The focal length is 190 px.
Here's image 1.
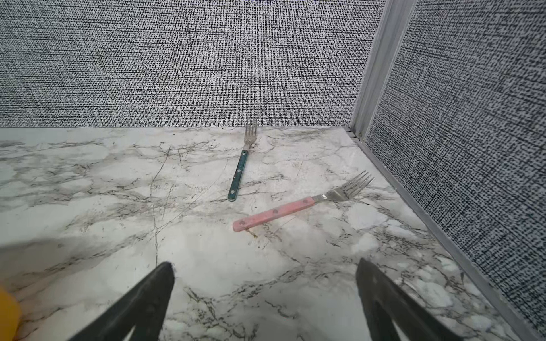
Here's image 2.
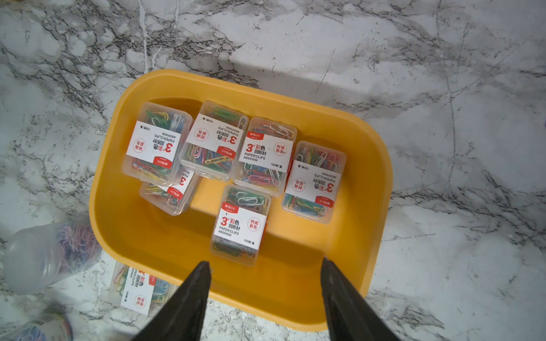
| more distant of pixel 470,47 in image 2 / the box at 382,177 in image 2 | pixel 470,47 in image 2 |
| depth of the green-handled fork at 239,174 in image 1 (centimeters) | 31 |
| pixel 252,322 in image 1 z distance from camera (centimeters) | 17 |
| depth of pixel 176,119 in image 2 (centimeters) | 19 |
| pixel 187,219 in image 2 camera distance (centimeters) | 22 |
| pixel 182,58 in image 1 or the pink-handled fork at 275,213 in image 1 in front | pink-handled fork at 275,213 in image 1 |
